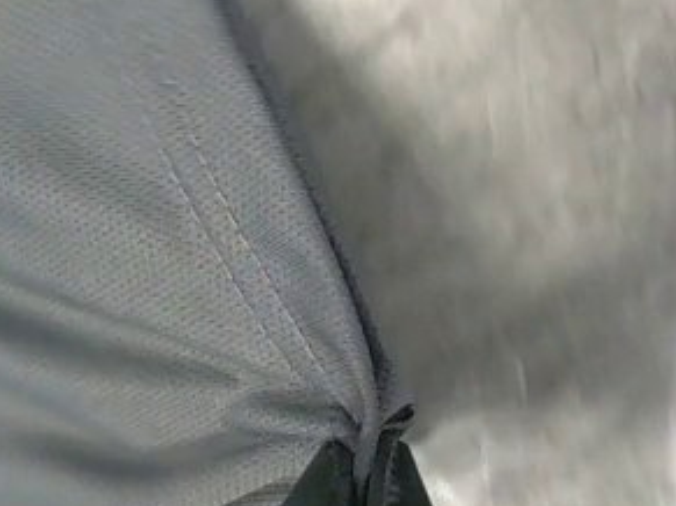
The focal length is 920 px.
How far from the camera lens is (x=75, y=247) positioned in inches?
6.31

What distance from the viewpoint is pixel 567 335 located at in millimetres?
147

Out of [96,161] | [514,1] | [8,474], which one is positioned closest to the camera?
[514,1]

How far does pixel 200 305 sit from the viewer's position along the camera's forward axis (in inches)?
6.22

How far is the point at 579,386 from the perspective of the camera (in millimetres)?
150

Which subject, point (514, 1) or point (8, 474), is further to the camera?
point (8, 474)

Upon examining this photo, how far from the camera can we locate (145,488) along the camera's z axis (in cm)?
17.9

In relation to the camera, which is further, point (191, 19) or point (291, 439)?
point (291, 439)

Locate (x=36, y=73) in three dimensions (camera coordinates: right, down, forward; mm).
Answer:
(-48, -28, 152)

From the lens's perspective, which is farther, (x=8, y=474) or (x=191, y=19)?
(x=8, y=474)

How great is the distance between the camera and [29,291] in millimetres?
168

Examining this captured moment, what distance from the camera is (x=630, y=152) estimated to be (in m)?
0.133

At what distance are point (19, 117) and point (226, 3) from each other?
41 millimetres

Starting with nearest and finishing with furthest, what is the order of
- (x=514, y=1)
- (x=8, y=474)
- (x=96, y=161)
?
(x=514, y=1)
(x=96, y=161)
(x=8, y=474)

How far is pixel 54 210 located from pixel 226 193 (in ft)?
0.102

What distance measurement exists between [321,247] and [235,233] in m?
0.015

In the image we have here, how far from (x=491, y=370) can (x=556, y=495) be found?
28 millimetres

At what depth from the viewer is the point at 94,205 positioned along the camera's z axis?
0.157 meters

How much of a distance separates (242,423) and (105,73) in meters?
0.064

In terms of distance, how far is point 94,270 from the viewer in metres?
0.161

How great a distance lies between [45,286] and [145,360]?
22 mm

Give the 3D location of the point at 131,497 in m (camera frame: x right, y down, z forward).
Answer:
(-0.041, 0.049, 0.181)

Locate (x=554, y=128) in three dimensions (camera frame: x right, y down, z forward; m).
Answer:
(0.032, -0.018, 0.135)
